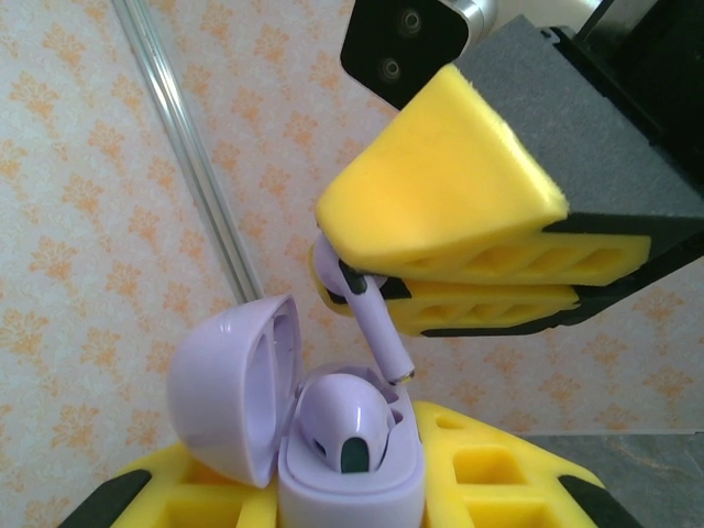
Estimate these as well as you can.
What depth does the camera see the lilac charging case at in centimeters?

Around 5.7cm.

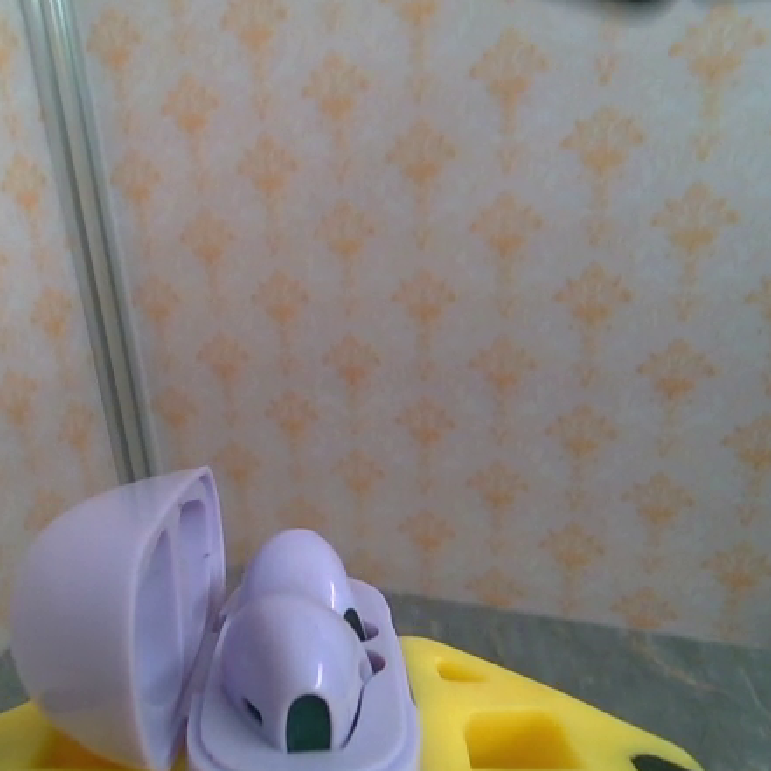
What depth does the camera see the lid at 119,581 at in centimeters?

Around 5.9cm.

